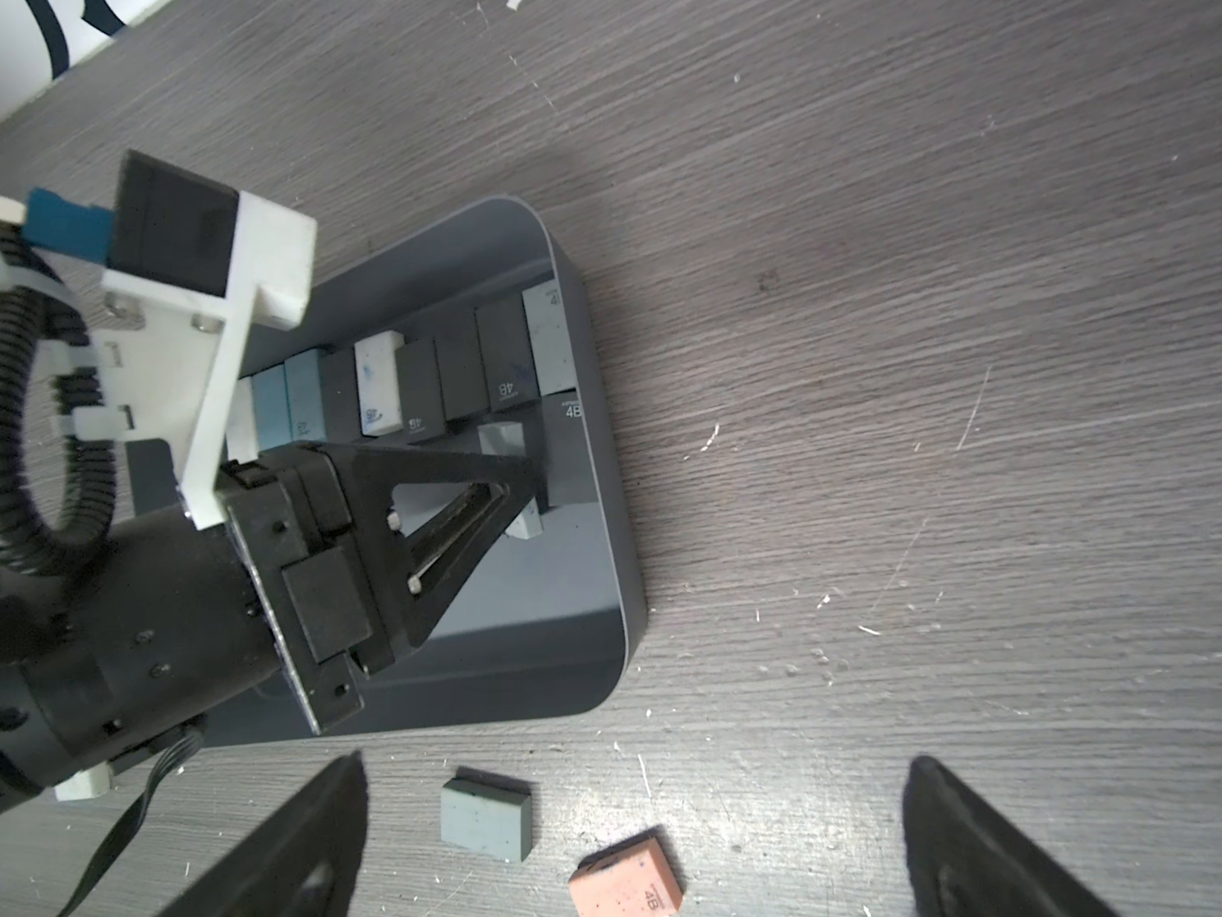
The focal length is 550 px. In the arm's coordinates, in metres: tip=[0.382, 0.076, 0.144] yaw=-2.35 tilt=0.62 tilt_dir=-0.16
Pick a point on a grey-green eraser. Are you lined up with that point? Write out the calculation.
Grey-green eraser: pixel (483, 814)
Spot straight below the gripper: (780, 617)
Offset right in the image ≈ -0.136 m
Offset up in the image ≈ -0.096 m
Image right, in the arm's axes = (cos(yaw), sin(yaw)) = (cos(-2.35), sin(-2.35)) = (-0.703, -0.711)
Image up, in the arm's axes = (-sin(yaw), cos(yaw)) = (0.711, -0.703)
Move = offset right × image right + offset up × image up = -0.136 × (-0.703, -0.711) + (-0.096) × (0.711, -0.703) = (0.027, 0.164) m
Goal = tip + move = (0.382, 0.076) + (0.027, 0.164) = (0.409, 0.240) m
Length of the move = √(0.027² + 0.164²) = 0.166 m
Lined up (within 0.02 m)? 0.166 ≥ 0.02, so no
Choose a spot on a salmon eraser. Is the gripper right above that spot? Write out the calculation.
Salmon eraser: pixel (625, 889)
Spot straight below the gripper: (780, 617)
Offset right in the image ≈ -0.063 m
Offset up in the image ≈ -0.110 m
Image right, in the arm's axes = (cos(yaw), sin(yaw)) = (cos(-2.35), sin(-2.35)) = (-0.703, -0.711)
Image up, in the arm's axes = (-sin(yaw), cos(yaw)) = (0.711, -0.703)
Move = offset right × image right + offset up × image up = -0.063 × (-0.703, -0.711) + (-0.110) × (0.711, -0.703) = (-0.034, 0.122) m
Goal = tip + move = (0.382, 0.076) + (-0.034, 0.122) = (0.348, 0.198) m
Length of the move = √((-0.034)² + 0.122²) = 0.127 m
Lined up (within 0.02 m)? 0.127 ≥ 0.02, so no
